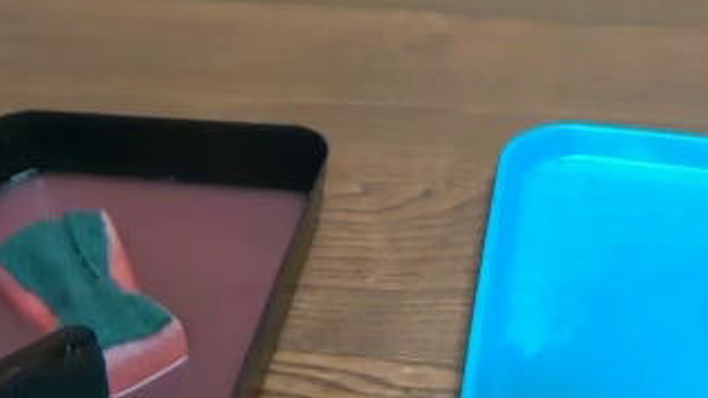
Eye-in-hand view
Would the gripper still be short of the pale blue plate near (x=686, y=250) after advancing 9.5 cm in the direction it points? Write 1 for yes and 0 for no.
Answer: 1
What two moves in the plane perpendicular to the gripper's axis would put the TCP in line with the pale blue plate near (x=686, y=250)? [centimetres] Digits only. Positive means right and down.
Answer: (11.8, 15.1)
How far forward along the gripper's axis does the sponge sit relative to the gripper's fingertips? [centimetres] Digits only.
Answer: 16.3
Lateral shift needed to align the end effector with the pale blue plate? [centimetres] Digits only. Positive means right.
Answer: 11.8
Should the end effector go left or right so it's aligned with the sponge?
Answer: left
